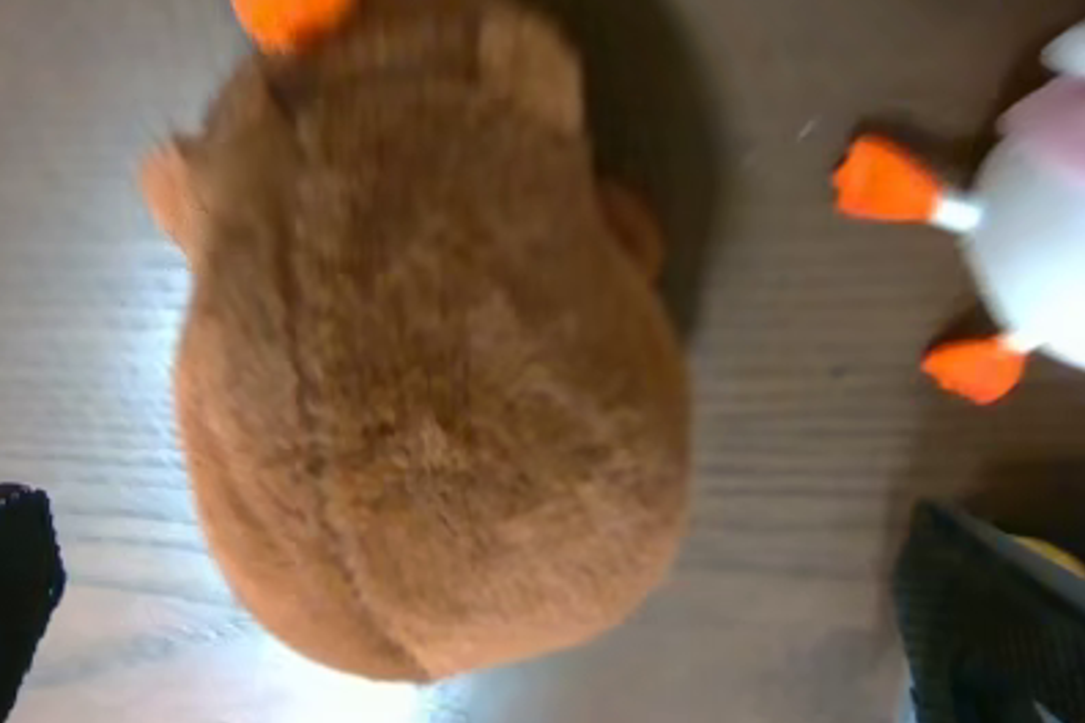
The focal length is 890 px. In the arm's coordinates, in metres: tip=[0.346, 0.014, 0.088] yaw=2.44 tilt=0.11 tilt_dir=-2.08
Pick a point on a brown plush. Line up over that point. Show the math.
Brown plush: at (437, 401)
Spot straight below the gripper: (466, 455)
Error right in the image ≈ -0.004 m
Error up in the image ≈ 0.007 m
Image right, in the arm's axes = (cos(yaw), sin(yaw)) = (cos(2.44), sin(2.44)) = (-0.764, 0.645)
Image up, in the arm's axes = (-sin(yaw), cos(yaw)) = (-0.645, -0.764)
Move = error right × image right + error up × image up = -0.004 × (-0.764, 0.645) + 0.007 × (-0.645, -0.764) = (-0.001, -0.008) m
Goal = tip + move = (0.346, 0.014) + (-0.001, -0.008) = (0.345, 0.006) m
Length of the move = √((-0.001)² + (-0.008)²) = 0.008 m
Lined up before the move (within 0.02 m)? 0.008 < 0.02, so yes
